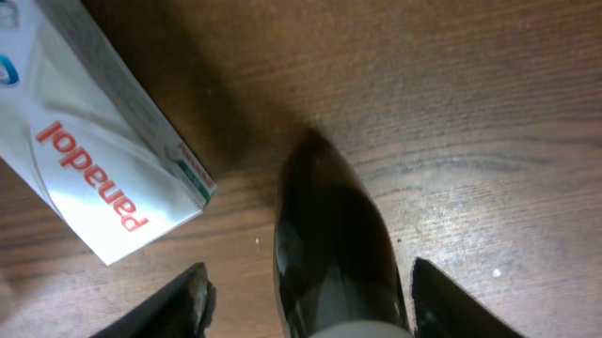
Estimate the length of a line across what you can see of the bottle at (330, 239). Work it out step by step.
Actual size ≈ 3.1 cm
Endpoints: (274, 251), (386, 229)
Size in pixels = √((386 - 274)² + (251 - 229)²) = 114 px
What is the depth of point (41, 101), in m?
0.10
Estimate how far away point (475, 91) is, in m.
0.13
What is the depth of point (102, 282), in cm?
15.8
